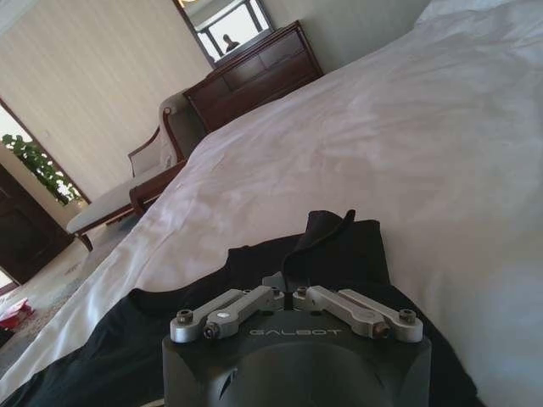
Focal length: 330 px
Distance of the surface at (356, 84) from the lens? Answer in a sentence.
From where the picture was taken, the surface at (356, 84) is about 84.4 cm away.
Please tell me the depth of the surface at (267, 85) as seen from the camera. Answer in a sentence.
In this image, the depth of the surface at (267, 85) is roughly 278.6 cm.
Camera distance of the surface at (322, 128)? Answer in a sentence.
Seen from the camera, the surface at (322, 128) lies at a depth of 70.0 cm.
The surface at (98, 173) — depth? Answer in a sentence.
The range from the camera to the surface at (98, 173) is 393.2 cm.
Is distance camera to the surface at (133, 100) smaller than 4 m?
yes
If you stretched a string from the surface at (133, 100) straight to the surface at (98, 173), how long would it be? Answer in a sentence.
The Euclidean distance from the surface at (133, 100) to the surface at (98, 173) measures 104.9 cm.
